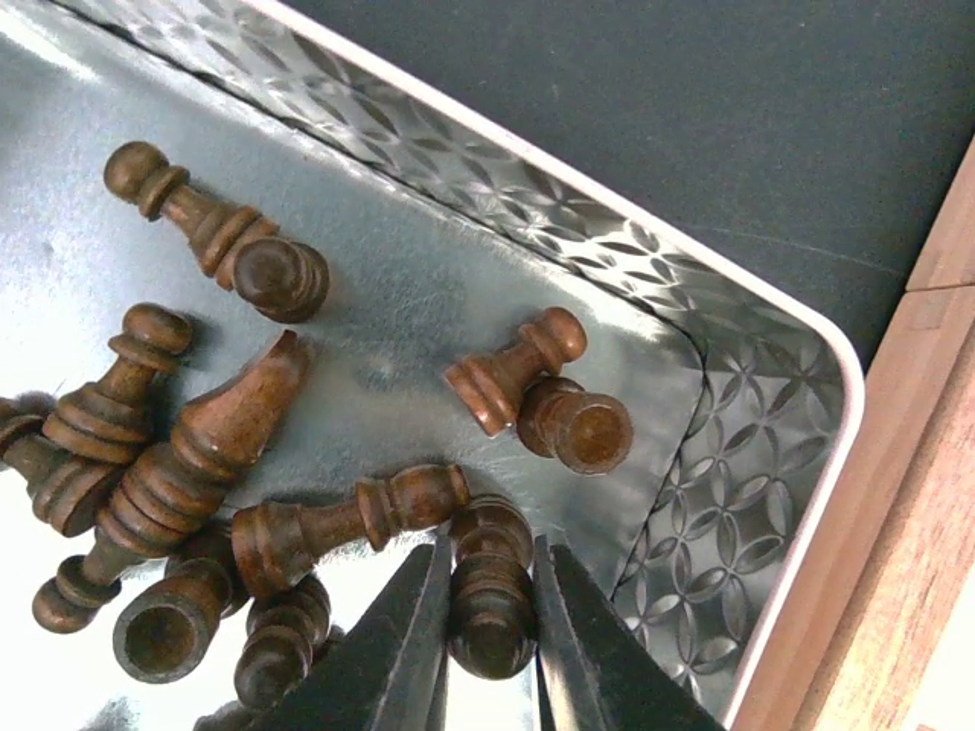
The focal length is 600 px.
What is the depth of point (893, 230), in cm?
14.4
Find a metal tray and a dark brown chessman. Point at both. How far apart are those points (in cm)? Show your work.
Metal tray: at (451, 229), depth ≈ 12.2 cm
Dark brown chessman: at (177, 483), depth ≈ 10.0 cm
Gap in the image plane ≈ 6.5 cm
Depth gap = 12.2 - 10.0 = 2.2 cm
Total distance = √(gap in the image plane² + depth gap²) = √(6.5² + 2.2²) = 6.9 cm
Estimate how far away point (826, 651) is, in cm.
11.9
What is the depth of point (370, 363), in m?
0.120
